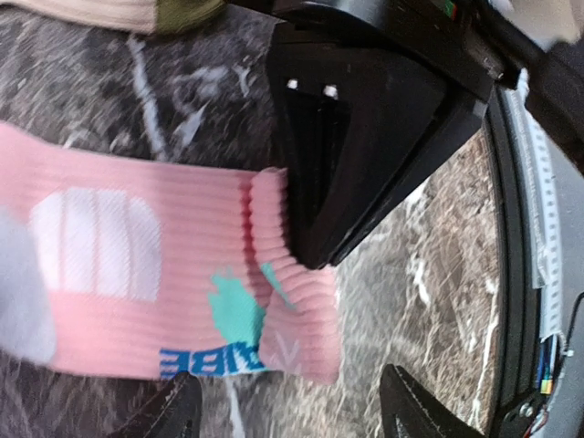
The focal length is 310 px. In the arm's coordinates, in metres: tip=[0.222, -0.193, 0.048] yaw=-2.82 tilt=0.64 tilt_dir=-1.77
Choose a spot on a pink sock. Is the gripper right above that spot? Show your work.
Pink sock: at (171, 274)
Where the gripper would land: (269, 364)
Gap right in the image ~ -0.037 m
Gap up in the image ~ 0.037 m
Image right, in the arm's axes = (cos(yaw), sin(yaw)) = (cos(-2.82), sin(-2.82)) = (-0.949, -0.316)
Image up, in the arm's axes = (-sin(yaw), cos(yaw)) = (0.316, -0.949)
Move = gap right * image right + gap up * image up = -0.037 * (-0.949, -0.316) + 0.037 * (0.316, -0.949) = (0.047, -0.023) m
Goal = tip + move = (0.222, -0.193) + (0.047, -0.023) = (0.269, -0.216) m
Distance to move = sqrt(0.047**2 + (-0.023)**2) = 0.052 m
Lined up (within 0.02 m)? 0.052 >= 0.02, so no
